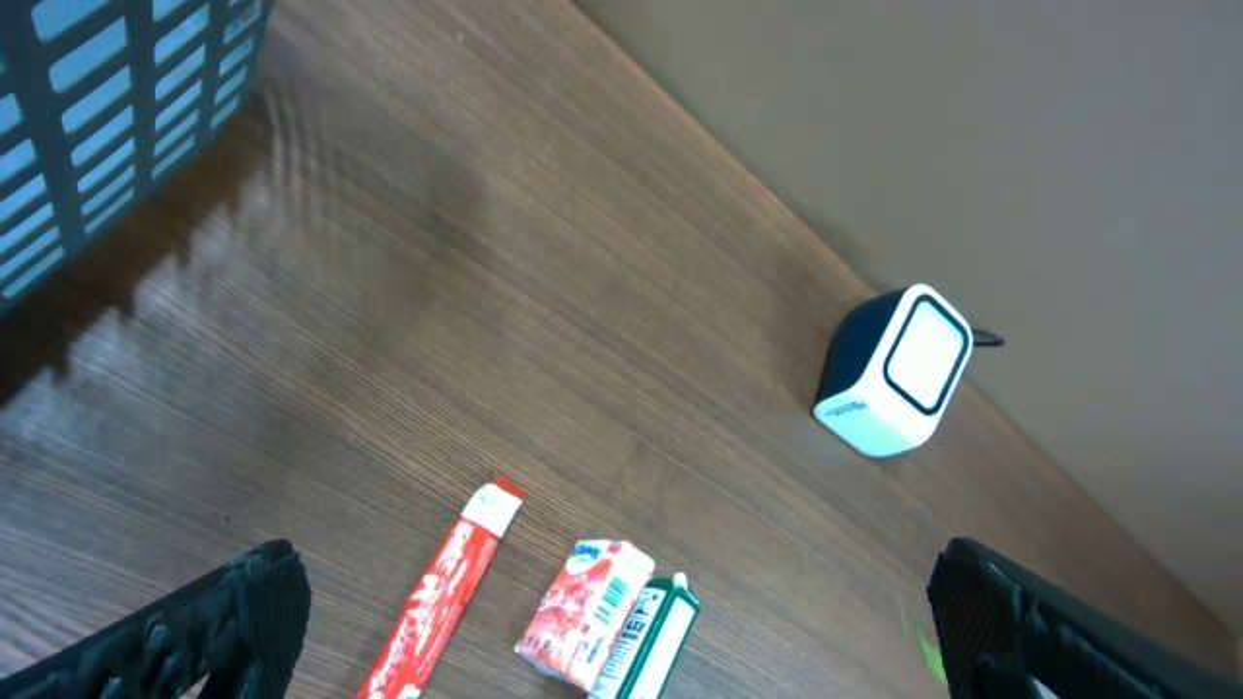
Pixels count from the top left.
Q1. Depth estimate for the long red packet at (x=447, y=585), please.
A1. 33.2cm

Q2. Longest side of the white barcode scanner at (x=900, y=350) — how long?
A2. 14.2cm

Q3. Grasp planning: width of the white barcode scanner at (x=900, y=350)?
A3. 10.1cm

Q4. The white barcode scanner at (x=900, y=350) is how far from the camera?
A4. 49.2cm

